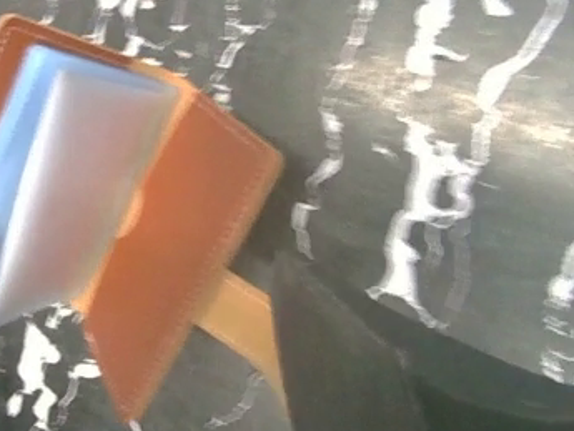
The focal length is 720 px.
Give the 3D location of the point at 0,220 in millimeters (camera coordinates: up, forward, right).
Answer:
(-2, 223, -93)

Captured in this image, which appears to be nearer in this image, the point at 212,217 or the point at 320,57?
the point at 212,217

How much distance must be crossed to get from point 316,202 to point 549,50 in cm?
9.3

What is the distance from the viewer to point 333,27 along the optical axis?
10.86 inches

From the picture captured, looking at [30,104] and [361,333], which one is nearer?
[361,333]

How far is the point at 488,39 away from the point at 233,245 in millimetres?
118

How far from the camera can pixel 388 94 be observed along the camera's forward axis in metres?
0.274

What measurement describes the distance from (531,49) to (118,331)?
17.1 centimetres

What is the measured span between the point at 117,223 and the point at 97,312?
0.111 feet

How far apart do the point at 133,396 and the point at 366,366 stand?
0.523 feet

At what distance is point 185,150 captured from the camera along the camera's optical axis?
0.245 m

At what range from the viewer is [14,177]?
0.721 ft

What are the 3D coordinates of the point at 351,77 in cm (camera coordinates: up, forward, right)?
(5.1, 27.6, 2.3)

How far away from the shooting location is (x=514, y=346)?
0.899 feet

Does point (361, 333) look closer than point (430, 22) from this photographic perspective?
Yes

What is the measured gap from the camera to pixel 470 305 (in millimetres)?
275

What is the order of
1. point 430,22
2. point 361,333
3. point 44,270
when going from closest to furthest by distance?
point 361,333 < point 44,270 < point 430,22

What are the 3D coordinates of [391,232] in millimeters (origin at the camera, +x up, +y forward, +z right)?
(-6, 278, 36)

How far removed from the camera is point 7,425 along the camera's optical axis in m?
0.317

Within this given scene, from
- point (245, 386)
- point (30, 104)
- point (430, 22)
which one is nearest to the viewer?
point (30, 104)

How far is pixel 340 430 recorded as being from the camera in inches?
4.22

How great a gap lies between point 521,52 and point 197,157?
11.7 centimetres

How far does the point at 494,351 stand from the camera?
0.275m
